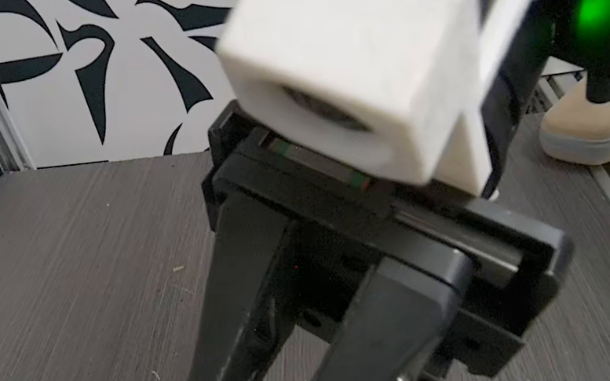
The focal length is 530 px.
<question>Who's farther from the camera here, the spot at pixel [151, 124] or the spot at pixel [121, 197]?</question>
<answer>The spot at pixel [151, 124].</answer>
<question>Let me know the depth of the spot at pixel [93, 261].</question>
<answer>Approximately 53.8 centimeters.</answer>
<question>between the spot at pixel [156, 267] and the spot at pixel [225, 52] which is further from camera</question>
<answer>The spot at pixel [156, 267].</answer>
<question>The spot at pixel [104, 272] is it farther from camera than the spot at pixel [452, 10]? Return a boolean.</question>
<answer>True</answer>
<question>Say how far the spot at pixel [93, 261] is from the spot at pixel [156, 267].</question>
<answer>Approximately 7.7 centimeters.</answer>
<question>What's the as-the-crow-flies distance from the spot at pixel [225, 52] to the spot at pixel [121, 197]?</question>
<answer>Approximately 59.3 centimeters.</answer>
